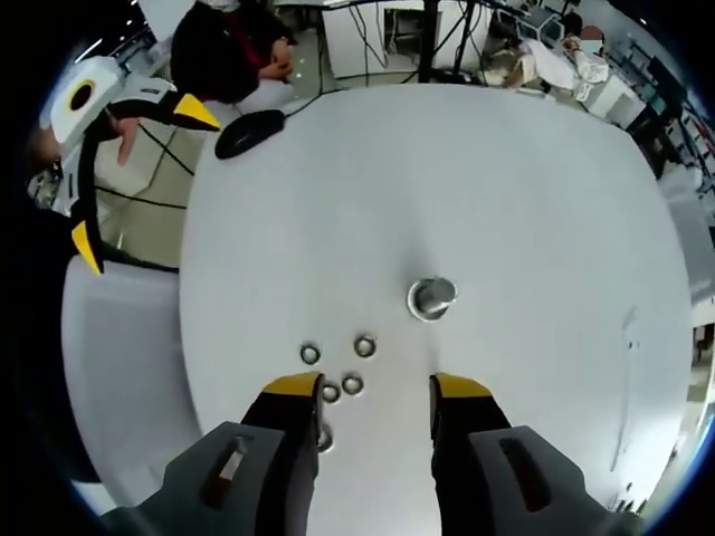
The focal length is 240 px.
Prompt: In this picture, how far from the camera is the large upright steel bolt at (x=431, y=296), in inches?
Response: 5.8

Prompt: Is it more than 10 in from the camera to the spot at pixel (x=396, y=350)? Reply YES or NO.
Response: NO

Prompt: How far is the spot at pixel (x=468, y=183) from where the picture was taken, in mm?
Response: 231

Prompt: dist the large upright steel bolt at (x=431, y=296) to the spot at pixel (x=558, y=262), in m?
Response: 0.186

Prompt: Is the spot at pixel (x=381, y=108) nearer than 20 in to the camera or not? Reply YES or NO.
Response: YES

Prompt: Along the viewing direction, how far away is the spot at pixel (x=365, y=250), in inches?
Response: 8.6

